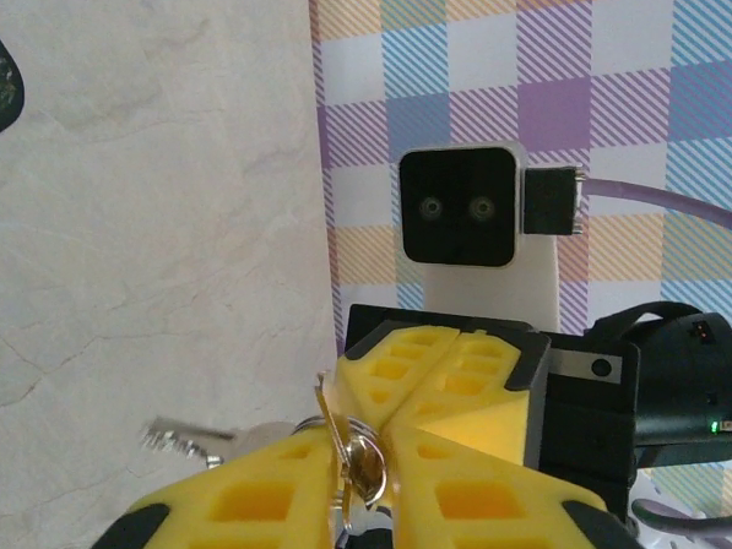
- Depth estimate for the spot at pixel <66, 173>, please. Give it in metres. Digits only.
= 0.253
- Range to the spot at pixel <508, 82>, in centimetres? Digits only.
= 62.9
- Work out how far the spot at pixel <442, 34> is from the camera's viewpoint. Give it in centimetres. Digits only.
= 63.6
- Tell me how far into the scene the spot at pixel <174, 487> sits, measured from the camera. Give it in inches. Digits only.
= 2.6
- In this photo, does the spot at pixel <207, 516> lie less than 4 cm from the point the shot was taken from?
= No
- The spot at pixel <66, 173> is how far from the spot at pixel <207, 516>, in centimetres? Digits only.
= 25.1
